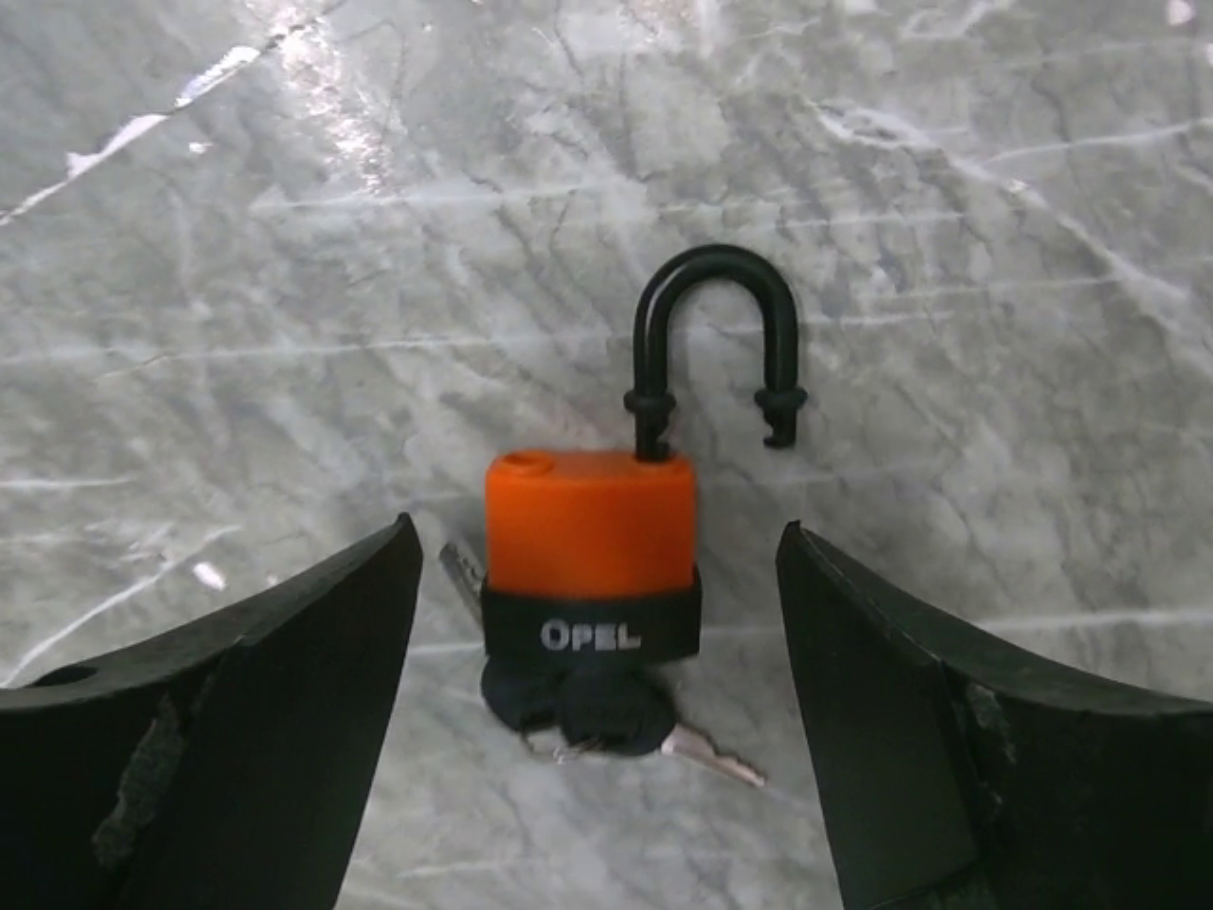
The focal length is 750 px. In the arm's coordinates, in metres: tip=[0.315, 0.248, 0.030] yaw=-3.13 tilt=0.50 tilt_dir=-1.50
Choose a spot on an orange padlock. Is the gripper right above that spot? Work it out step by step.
Orange padlock: pixel (588, 550)
Going straight down, the gripper lands at: (593, 543)
Offset right in the picture ≈ -0.001 m
Offset up in the picture ≈ -0.001 m
Picture right, in the arm's axes = (cos(yaw), sin(yaw)) = (cos(-3.13), sin(-3.13)) = (-1.000, -0.012)
Picture up, in the arm's axes = (-sin(yaw), cos(yaw)) = (0.012, -1.000)
Move = offset right * picture right + offset up * picture up = -0.001 * (-1.000, -0.012) + (-0.001) * (0.012, -1.000) = (0.001, 0.001) m
New position = tip + move = (0.315, 0.248) + (0.001, 0.001) = (0.316, 0.249) m
Distance to move = sqrt(0.001^2 + 0.001^2) = 0.001 m
Lined up (within 0.02 m)? 0.001 < 0.02, so yes
